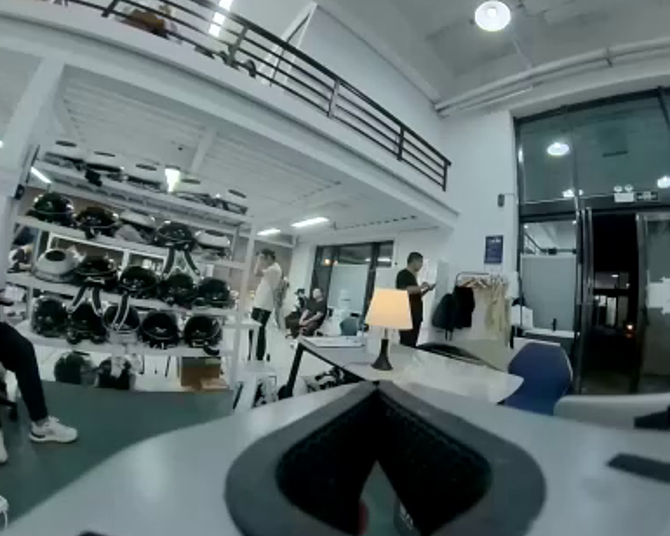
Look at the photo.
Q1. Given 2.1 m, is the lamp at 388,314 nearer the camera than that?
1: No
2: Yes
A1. 2

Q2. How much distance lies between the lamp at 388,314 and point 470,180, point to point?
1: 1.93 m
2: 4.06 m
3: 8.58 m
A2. 2

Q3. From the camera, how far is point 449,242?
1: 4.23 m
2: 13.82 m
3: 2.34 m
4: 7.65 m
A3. 1

